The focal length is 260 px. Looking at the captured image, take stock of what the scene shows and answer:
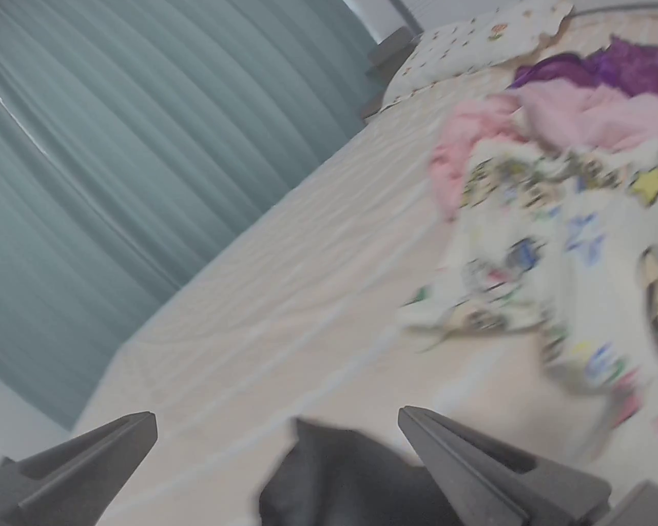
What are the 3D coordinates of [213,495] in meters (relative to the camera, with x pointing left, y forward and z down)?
(0.089, 0.163, 0.200)

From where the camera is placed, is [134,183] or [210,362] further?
[134,183]

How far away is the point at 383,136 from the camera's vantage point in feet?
2.408

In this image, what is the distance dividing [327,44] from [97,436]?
65.82 inches

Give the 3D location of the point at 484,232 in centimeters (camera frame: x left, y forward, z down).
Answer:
(-11.3, 18.4, -2.2)

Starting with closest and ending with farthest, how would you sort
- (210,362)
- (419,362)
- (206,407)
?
(419,362) < (206,407) < (210,362)

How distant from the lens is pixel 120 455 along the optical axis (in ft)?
0.164

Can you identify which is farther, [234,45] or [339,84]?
[339,84]

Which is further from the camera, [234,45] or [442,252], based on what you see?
[234,45]

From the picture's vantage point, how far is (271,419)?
0.210 meters

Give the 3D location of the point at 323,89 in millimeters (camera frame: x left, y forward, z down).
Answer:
(-6, 1263, -895)

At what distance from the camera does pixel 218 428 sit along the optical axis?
23.1 centimetres

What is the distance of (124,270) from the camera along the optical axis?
1131 mm

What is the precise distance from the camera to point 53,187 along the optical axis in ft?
2.843

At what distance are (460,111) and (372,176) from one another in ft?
0.949

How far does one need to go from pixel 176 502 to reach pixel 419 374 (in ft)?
0.834

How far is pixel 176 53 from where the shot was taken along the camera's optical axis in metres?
0.943

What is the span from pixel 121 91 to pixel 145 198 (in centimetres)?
55.7

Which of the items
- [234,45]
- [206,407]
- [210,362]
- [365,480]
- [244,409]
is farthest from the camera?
[234,45]

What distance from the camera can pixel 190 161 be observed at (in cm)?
112.1

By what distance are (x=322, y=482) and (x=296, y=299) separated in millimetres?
237

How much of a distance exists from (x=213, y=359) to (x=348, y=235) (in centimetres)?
27.5

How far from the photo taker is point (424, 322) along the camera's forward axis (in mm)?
160
